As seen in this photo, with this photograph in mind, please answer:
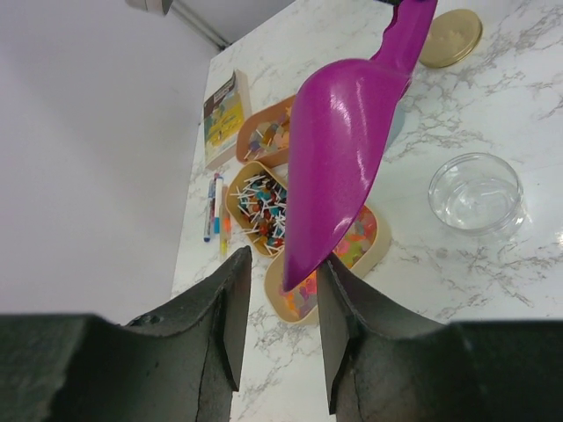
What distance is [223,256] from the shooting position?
24.83 inches

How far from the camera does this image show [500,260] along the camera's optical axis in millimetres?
355

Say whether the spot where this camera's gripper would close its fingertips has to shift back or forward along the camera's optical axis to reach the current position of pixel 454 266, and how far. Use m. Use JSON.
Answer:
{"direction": "forward", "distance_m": 0.232}

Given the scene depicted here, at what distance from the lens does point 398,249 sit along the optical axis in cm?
42.9

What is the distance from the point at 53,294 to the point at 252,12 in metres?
0.759

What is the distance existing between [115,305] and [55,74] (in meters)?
0.427

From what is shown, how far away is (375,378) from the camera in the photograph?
54 mm

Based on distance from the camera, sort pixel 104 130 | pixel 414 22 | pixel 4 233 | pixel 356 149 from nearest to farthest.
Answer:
pixel 356 149, pixel 414 22, pixel 4 233, pixel 104 130

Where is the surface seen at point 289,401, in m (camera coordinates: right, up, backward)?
(0.004, -0.254, -0.459)

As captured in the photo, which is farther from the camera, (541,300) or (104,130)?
(104,130)

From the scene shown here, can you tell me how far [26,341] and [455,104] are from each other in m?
0.497

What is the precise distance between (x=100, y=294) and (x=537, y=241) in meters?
0.643

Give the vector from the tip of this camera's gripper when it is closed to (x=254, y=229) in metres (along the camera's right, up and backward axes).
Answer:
(-0.051, -0.010, -0.420)

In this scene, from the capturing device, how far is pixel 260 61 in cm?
76.4

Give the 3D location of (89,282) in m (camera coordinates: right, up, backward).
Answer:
(-0.340, -0.122, -0.590)

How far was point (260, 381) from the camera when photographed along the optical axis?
19.67 inches

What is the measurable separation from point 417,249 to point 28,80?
0.666 metres

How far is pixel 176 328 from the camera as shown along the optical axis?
6.8cm

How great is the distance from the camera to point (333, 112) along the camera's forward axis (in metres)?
0.147

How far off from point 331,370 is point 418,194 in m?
0.376

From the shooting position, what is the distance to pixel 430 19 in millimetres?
199

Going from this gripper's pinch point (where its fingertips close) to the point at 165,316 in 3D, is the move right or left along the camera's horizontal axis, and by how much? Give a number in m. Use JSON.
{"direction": "left", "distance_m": 0.026}

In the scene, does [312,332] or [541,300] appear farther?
[312,332]

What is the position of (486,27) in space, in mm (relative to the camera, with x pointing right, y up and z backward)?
(261, 241, -444)

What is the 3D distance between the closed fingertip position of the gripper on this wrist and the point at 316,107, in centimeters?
6.6

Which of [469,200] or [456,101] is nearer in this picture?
[469,200]

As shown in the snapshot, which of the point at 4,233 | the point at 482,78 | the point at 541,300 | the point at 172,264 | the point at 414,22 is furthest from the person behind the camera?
the point at 172,264
